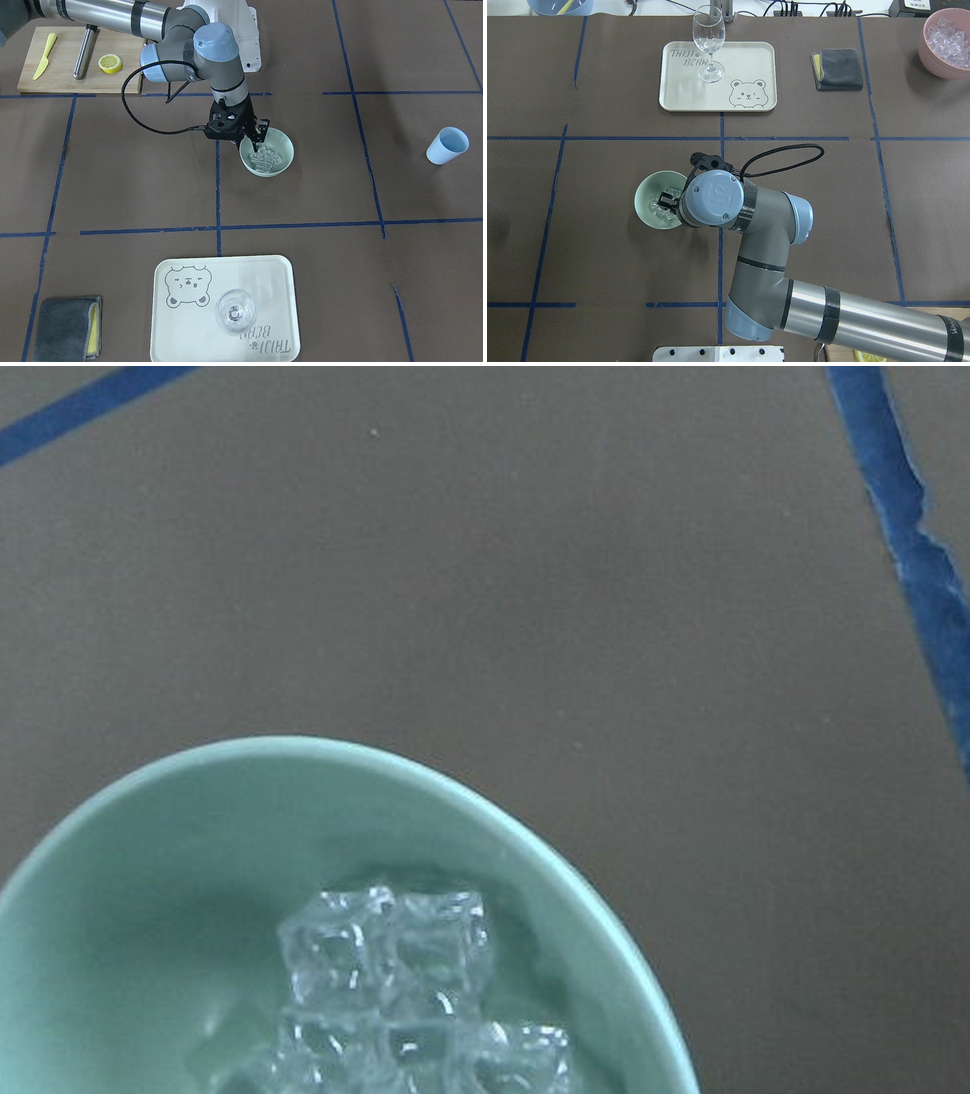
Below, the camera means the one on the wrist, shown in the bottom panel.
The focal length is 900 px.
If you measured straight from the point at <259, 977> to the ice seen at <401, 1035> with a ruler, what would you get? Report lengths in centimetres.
3.2 cm.
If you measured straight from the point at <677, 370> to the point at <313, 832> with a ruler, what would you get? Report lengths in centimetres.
11.6 cm.
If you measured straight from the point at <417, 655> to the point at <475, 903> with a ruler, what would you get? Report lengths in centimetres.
5.6 cm.
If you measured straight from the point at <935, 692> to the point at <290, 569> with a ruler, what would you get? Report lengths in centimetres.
13.9 cm.
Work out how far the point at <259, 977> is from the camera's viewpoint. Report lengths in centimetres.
18.8 cm.
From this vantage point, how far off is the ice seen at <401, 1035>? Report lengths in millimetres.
180 mm.
